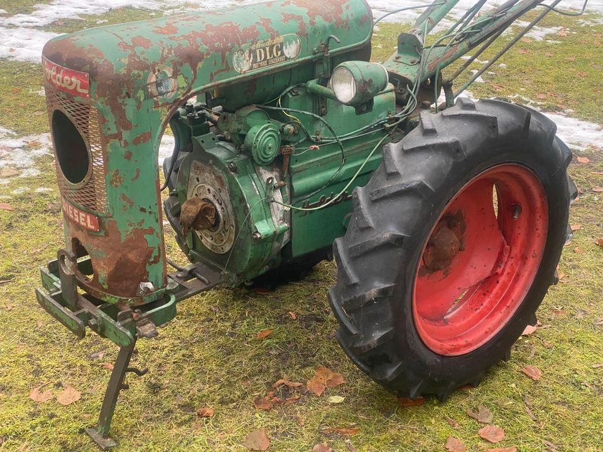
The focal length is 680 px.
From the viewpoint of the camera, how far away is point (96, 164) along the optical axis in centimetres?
257

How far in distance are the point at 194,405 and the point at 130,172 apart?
1203 mm

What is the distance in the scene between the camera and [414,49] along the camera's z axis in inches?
143

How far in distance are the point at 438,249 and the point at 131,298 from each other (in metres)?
1.46

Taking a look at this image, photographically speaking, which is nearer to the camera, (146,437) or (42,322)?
(146,437)

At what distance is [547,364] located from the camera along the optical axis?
136 inches

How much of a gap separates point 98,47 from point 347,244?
1.22m

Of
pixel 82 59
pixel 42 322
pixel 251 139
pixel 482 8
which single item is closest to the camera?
pixel 82 59

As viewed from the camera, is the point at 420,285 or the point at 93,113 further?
the point at 420,285

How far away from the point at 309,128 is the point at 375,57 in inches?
200

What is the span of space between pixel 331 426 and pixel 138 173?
55.1 inches

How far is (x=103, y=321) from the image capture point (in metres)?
2.74

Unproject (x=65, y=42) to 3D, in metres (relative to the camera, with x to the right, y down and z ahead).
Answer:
(-0.88, -0.69, 2.54)

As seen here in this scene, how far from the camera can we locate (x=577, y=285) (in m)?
4.09

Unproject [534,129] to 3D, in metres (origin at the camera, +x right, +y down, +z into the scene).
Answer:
(1.01, -0.42, 2.95)

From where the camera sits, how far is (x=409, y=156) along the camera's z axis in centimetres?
279

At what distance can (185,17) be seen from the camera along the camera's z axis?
2824 millimetres

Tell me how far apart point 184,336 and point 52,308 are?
937mm

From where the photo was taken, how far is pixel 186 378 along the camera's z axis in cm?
334

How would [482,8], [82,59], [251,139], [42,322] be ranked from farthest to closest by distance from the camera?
1. [482,8]
2. [42,322]
3. [251,139]
4. [82,59]

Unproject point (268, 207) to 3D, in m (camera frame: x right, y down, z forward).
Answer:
(-0.15, -0.08, 3.09)

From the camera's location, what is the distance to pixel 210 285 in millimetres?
3197
